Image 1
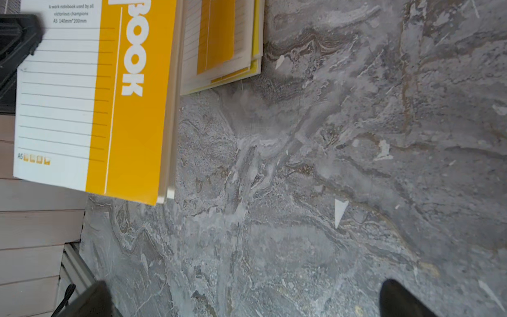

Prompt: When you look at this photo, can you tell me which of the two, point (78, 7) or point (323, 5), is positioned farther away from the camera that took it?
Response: point (323, 5)

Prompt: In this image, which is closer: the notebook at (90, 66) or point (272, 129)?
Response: notebook at (90, 66)

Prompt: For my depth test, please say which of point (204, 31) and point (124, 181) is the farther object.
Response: point (204, 31)

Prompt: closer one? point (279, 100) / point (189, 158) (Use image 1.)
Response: point (279, 100)

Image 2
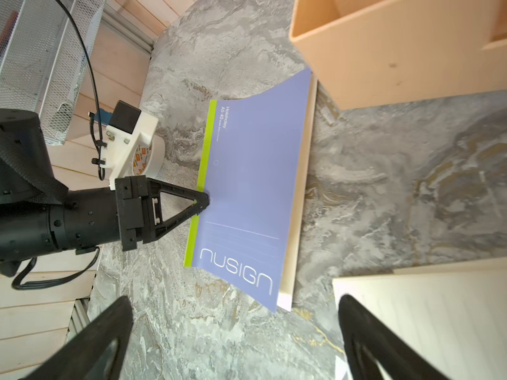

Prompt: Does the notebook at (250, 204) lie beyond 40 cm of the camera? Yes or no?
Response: no

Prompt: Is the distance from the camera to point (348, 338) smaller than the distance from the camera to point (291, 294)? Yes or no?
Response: yes

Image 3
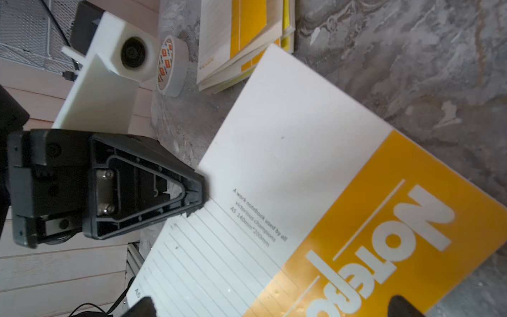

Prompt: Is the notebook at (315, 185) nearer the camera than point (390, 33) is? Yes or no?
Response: yes

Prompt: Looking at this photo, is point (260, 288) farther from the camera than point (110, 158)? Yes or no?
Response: no

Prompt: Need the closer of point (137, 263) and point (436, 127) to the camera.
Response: point (436, 127)

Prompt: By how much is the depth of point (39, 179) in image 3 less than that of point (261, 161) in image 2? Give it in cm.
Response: 9.8

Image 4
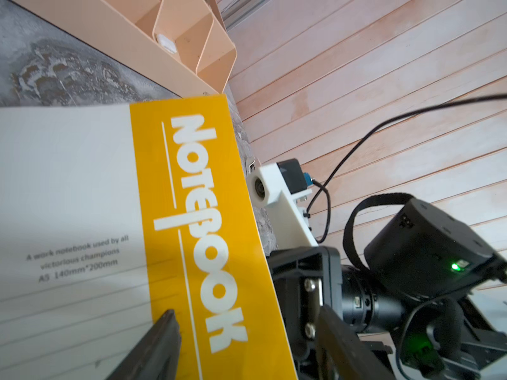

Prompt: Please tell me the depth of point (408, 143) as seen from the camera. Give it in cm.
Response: 54.7

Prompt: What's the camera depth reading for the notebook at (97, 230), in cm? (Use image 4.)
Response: 9.6

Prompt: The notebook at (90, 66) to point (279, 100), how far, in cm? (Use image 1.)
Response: 15.1

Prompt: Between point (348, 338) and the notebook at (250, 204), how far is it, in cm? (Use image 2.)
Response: 16.1

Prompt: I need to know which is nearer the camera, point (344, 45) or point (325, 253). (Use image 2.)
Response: point (344, 45)

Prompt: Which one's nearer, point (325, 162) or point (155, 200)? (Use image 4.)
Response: point (155, 200)

